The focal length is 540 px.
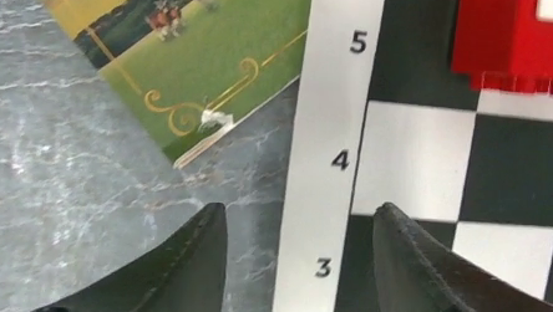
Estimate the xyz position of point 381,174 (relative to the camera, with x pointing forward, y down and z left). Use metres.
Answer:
(0.175, 0.006, -0.034)

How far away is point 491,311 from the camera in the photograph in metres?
0.07

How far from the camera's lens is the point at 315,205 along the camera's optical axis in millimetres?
175

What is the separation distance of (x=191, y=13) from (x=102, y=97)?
0.04 meters

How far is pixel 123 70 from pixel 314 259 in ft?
0.28

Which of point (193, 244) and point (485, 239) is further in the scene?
point (485, 239)

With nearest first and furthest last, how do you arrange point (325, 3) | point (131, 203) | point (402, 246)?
1. point (402, 246)
2. point (325, 3)
3. point (131, 203)

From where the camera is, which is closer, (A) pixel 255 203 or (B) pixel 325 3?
(B) pixel 325 3

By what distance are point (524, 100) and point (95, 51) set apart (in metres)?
0.14

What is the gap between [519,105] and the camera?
17.2 cm

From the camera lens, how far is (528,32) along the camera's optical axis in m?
0.13

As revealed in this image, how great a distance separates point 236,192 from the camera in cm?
17.8

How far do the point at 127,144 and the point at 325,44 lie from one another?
71 millimetres

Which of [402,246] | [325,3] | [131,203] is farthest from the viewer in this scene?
[131,203]

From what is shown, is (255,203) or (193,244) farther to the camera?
(255,203)

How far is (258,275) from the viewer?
7.24 inches

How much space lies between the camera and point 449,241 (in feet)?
0.59

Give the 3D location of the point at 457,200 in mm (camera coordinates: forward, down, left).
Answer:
(177, 15, -61)

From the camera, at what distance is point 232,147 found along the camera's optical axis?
17.6cm

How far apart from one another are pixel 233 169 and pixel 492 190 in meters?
0.09

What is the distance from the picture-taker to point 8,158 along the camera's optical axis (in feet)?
0.57

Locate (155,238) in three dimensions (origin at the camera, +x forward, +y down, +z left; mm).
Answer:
(180, 27, 40)
